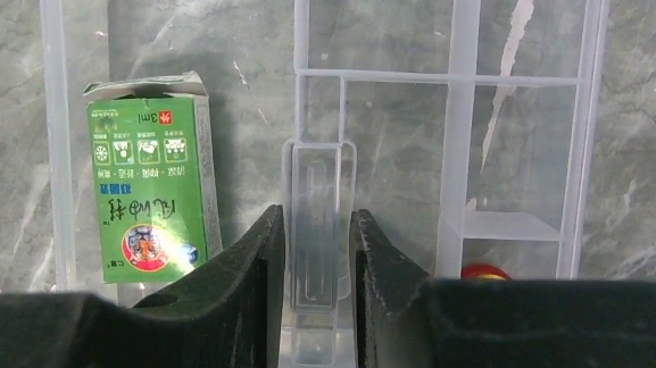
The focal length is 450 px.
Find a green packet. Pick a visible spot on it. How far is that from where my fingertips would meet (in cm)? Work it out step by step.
Where the fingertips would meet: at (329, 214), depth ≈ 14.9 cm
Green packet: at (150, 133), depth ≈ 12.8 cm
Forward = object depth − fingertip depth = 12.8 − 14.9 = -2.1 cm
Right of the fingertips ≈ -5.1 cm
Down from the fingertips ≈ -2.6 cm
Total distance = √(forward² + right² + down²) = √((-2.1)² + (-5.1)² + (-2.6)²) = 6.1 cm
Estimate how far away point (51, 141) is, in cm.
15.2
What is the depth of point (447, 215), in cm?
15.4
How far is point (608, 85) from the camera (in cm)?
15.0
